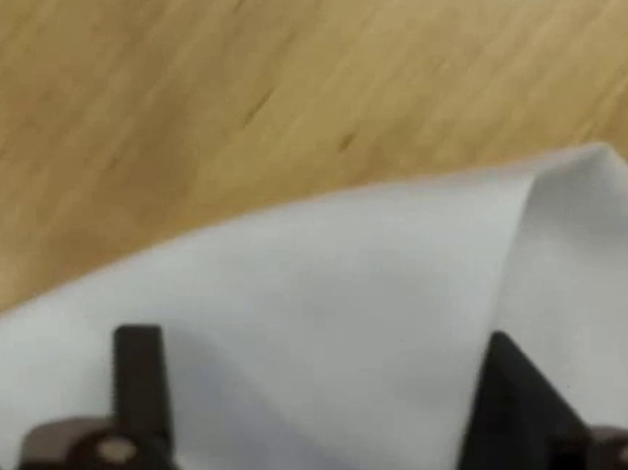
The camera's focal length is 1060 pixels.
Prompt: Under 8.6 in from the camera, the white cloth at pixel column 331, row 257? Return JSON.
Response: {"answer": true}

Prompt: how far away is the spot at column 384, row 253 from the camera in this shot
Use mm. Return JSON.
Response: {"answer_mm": 168}

